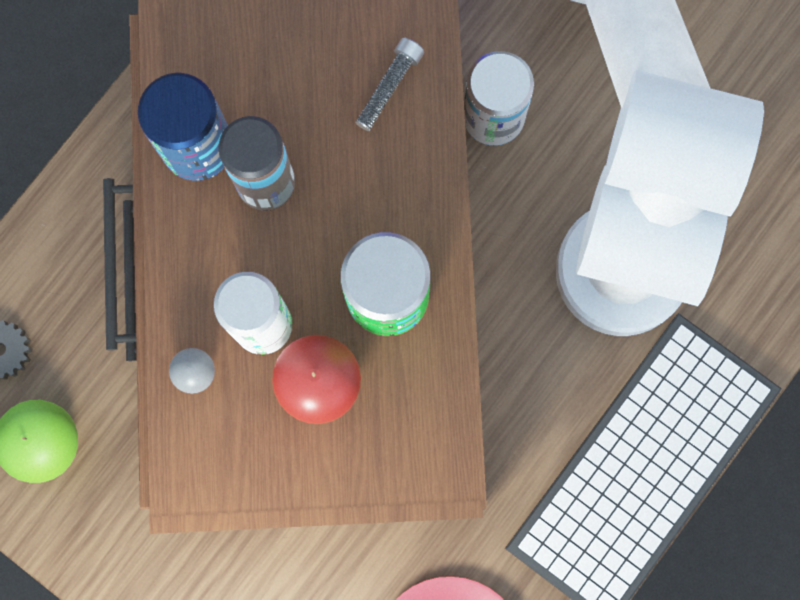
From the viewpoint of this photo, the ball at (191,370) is 4.1 feet away.
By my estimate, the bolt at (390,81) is 4.3 feet from the camera.
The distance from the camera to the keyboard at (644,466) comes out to 4.8 feet.
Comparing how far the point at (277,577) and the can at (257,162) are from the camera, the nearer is the can at (257,162).
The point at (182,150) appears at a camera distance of 4.0 feet.
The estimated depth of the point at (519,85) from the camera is 4.7 feet.
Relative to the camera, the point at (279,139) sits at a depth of 3.9 feet.
